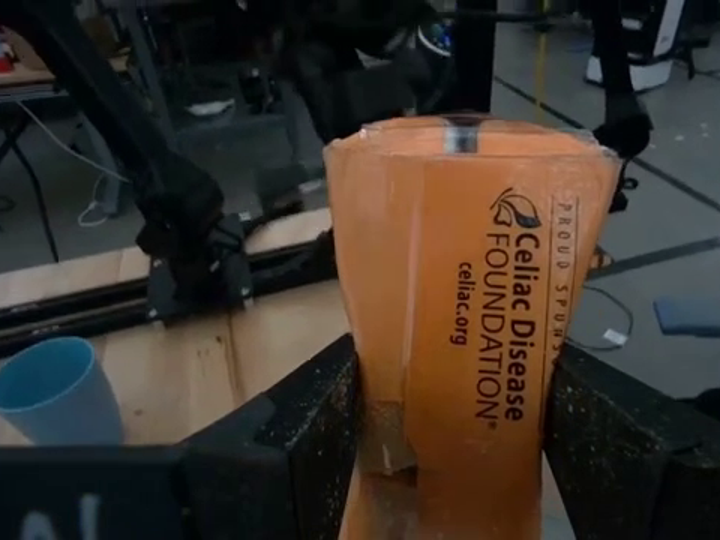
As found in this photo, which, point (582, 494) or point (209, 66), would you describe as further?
point (209, 66)

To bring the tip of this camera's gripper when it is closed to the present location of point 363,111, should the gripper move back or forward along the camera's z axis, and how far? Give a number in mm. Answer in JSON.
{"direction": "forward", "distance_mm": 247}

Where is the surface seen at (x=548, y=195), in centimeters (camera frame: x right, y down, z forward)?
(3.1, -1.2, 7.7)

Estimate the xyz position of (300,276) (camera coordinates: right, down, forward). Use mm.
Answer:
(-75, 9, 648)

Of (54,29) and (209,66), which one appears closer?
(54,29)

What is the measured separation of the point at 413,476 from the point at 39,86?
250.4cm

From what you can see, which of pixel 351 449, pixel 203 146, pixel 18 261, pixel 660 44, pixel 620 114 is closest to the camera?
pixel 351 449

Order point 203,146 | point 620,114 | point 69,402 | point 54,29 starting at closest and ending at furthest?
point 69,402 < point 54,29 < point 620,114 < point 203,146

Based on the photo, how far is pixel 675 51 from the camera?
3.841 metres

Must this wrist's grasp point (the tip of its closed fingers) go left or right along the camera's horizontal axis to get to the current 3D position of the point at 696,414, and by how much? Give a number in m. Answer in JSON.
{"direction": "right", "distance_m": 0.026}

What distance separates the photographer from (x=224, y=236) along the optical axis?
0.634 m

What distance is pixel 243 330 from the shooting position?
0.594 meters

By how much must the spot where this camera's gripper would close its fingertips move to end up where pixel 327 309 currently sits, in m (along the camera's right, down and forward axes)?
(-0.060, 0.029, 0.503)

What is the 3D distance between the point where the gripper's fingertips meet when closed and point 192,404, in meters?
0.461

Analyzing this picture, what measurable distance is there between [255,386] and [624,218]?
2.345 m

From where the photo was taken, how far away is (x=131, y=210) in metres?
2.709

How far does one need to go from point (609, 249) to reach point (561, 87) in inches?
85.63

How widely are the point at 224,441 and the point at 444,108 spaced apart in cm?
55.4

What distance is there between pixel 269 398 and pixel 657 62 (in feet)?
15.415

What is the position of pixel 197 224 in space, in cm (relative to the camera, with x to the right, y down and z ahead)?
(-17.7, -5.0, 55.5)

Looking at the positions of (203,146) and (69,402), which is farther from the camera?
(203,146)

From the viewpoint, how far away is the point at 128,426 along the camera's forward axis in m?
0.497

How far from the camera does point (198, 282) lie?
1.986 ft

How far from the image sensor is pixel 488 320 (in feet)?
0.270

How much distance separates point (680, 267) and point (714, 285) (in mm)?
158

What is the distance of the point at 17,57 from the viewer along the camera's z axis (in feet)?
6.820

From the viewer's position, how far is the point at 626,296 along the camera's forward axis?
1.868 metres
